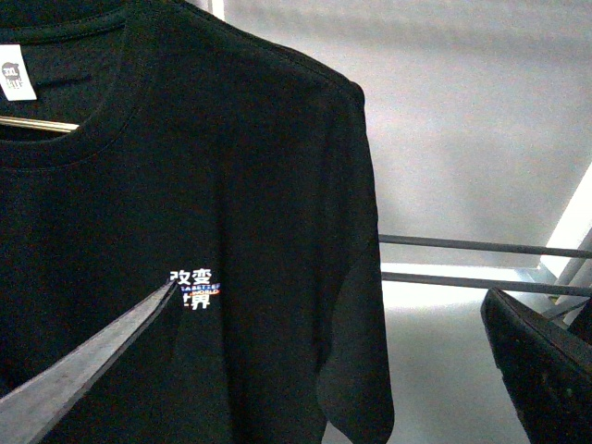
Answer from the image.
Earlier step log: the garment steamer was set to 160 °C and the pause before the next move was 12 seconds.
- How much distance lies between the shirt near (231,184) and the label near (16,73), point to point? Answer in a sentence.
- It comes to 15.3 centimeters.
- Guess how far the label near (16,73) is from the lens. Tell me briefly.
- Maybe 23.5 centimeters.
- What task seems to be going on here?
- Handling a hanging garment
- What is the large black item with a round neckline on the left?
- A black T-shirt
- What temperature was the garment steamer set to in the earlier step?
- The garment steamer was set to 160 °C.
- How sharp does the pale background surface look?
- Fairly soft and lacking fine detail
